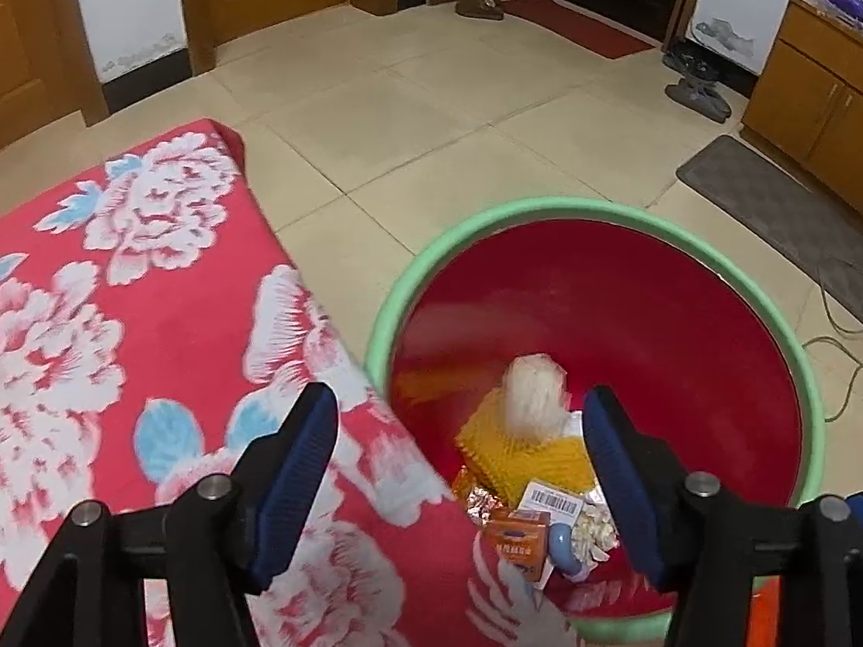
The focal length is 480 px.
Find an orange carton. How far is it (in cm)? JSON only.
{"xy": [518, 540], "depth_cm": 30.2}
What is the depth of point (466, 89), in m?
1.49
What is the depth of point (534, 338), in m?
0.36
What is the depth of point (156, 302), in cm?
20.3
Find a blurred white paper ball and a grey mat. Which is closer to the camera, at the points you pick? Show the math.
Blurred white paper ball: pixel (534, 385), depth ≈ 38.0 cm
Grey mat: pixel (844, 261), depth ≈ 112.0 cm
Comparison: 38.0 < 112.0
Closer to the camera: blurred white paper ball
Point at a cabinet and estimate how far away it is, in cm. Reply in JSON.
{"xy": [852, 113], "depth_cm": 109.3}
